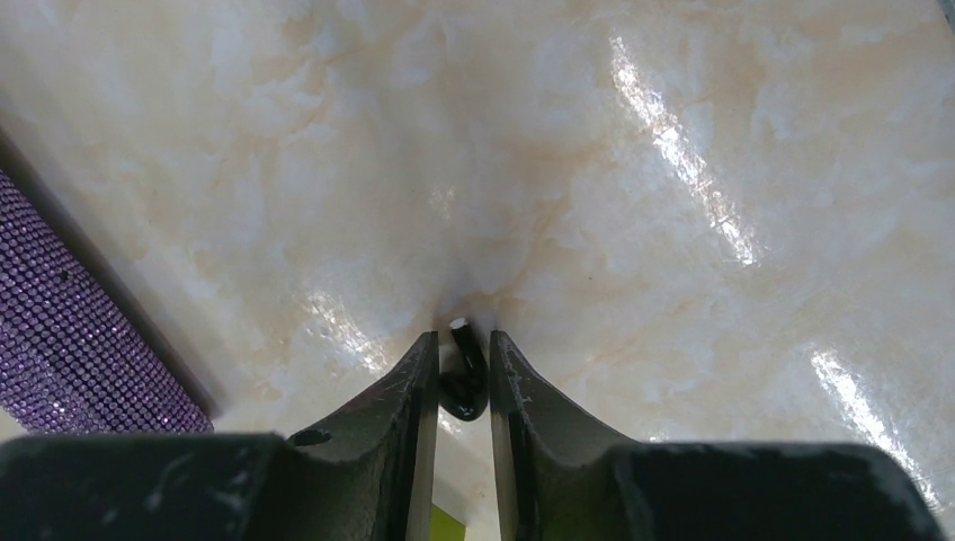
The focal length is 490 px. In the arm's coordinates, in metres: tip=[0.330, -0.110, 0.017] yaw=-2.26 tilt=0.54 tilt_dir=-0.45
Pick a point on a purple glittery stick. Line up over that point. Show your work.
Purple glittery stick: at (88, 382)
Spot straight below the gripper: (464, 341)
Offset right in the image ≈ -0.109 m
Offset up in the image ≈ -0.009 m
Image right, in the arm's axes = (cos(yaw), sin(yaw)) = (cos(-2.26), sin(-2.26)) = (-0.636, -0.772)
Image up, in the arm's axes = (-sin(yaw), cos(yaw)) = (0.772, -0.636)
Move = offset right * image right + offset up * image up = -0.109 * (-0.636, -0.772) + (-0.009) * (0.772, -0.636) = (0.062, 0.090) m
New position = tip + move = (0.330, -0.110) + (0.062, 0.090) = (0.392, -0.020) m
Length of the move = sqrt(0.062^2 + 0.090^2) = 0.109 m
Lined up to begin with (within 0.02 m)? 0.109 >= 0.02, so no
